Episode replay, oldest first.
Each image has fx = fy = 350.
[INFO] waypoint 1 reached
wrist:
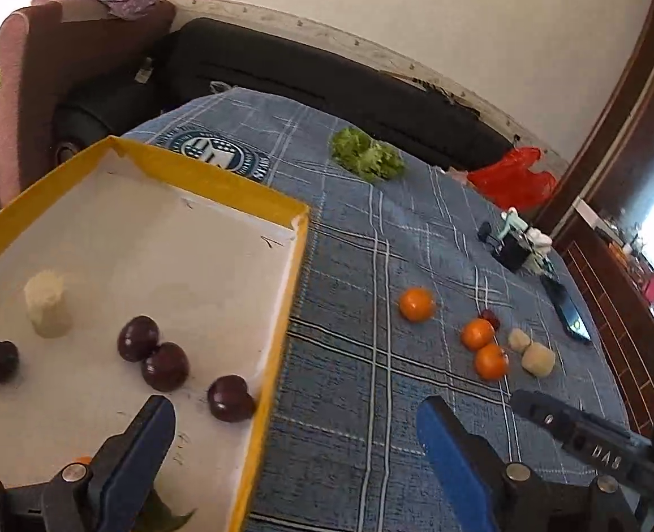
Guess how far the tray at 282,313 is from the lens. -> The tray at 282,313 is at a depth of 23.1 centimetres.
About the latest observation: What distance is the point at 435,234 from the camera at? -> The point at 435,234 sits 46.4 centimetres from the camera.
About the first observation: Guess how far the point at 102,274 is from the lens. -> From where the picture was taken, the point at 102,274 is about 22.0 centimetres away.
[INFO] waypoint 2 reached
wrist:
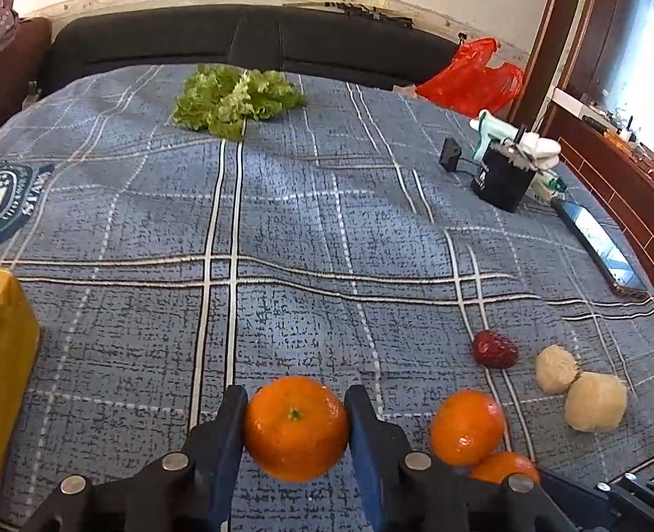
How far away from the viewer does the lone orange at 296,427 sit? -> As far as I can tell, the lone orange at 296,427 is 9.4 centimetres from the camera.
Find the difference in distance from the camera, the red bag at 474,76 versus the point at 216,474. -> The red bag at 474,76 is farther from the camera than the point at 216,474 by 82.5 centimetres.
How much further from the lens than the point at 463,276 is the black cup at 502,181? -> The distance from the camera to the black cup at 502,181 exceeds that to the point at 463,276 by 9.0 centimetres.
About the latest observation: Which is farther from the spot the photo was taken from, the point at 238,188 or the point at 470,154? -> Between the point at 470,154 and the point at 238,188, the one that lies farther from the camera is the point at 470,154.
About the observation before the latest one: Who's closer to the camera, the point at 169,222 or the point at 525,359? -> Of the two, the point at 169,222 and the point at 525,359, the one nearest the camera is the point at 169,222.
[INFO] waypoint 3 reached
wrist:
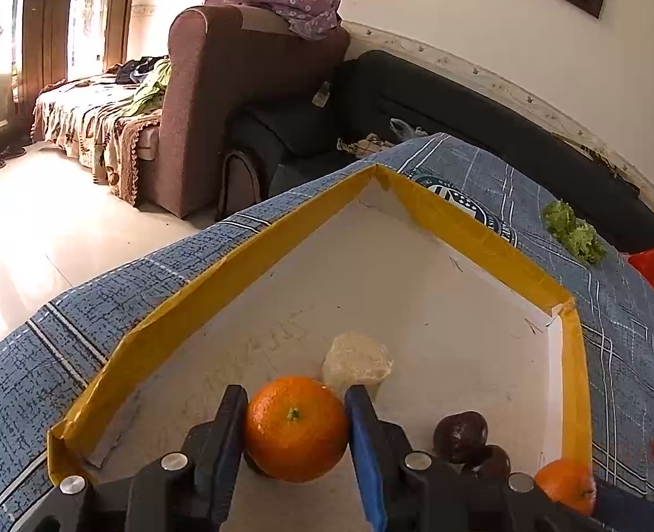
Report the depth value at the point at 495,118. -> Along the camera's viewing axis, the point at 495,118 is 131.3 centimetres out.
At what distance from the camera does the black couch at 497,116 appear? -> From where the picture was taken, the black couch at 497,116 is about 130.9 centimetres away.
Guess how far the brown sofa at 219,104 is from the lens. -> The brown sofa at 219,104 appears at a camera distance of 116.1 centimetres.
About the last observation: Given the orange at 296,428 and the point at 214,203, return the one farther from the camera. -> Given the orange at 296,428 and the point at 214,203, the farther one from the lens is the point at 214,203.
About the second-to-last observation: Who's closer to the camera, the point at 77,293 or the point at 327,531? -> Of the two, the point at 77,293 and the point at 327,531, the one nearest the camera is the point at 327,531.
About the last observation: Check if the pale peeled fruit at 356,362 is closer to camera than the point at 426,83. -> yep
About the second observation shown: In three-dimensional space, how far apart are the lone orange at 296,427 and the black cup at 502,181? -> The 3D distance between the lone orange at 296,427 and the black cup at 502,181 comes to 30.7 centimetres.
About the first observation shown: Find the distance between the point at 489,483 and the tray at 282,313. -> distance from the point at 489,483 to the tray at 282,313 is roughly 18.2 centimetres
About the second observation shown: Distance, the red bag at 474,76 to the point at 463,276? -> The segment joining the red bag at 474,76 and the point at 463,276 has a length of 98.0 centimetres.
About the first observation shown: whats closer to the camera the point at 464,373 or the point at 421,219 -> Comparing the point at 464,373 with the point at 421,219, the nearer to the camera is the point at 464,373.
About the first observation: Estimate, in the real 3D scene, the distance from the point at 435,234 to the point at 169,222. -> The distance from the point at 435,234 to the point at 169,222 is 33.8 centimetres.
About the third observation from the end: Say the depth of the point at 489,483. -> The estimated depth of the point at 489,483 from the camera is 6.5 centimetres.
